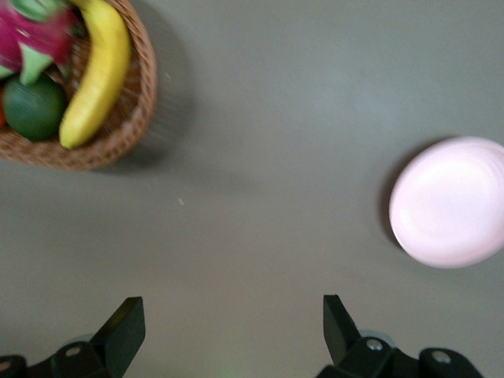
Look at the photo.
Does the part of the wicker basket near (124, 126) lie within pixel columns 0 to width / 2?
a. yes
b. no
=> a. yes
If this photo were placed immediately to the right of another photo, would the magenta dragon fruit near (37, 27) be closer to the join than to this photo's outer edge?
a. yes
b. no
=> a. yes
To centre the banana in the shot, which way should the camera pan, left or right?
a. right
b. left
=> b. left
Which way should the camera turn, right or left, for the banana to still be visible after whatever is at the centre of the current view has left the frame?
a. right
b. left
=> b. left
